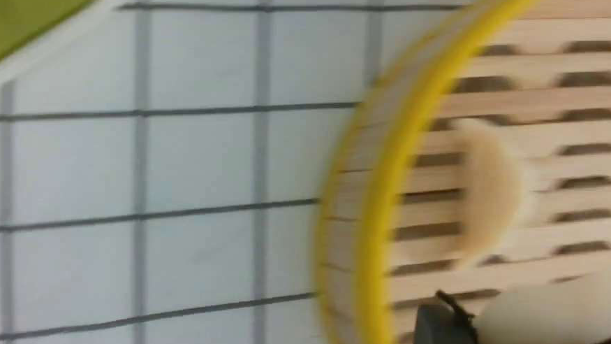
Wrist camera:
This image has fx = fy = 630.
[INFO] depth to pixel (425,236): 24.3 cm
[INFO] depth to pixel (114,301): 24.4 cm
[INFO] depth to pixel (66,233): 24.0 cm
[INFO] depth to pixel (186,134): 25.4 cm
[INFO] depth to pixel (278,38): 26.5 cm
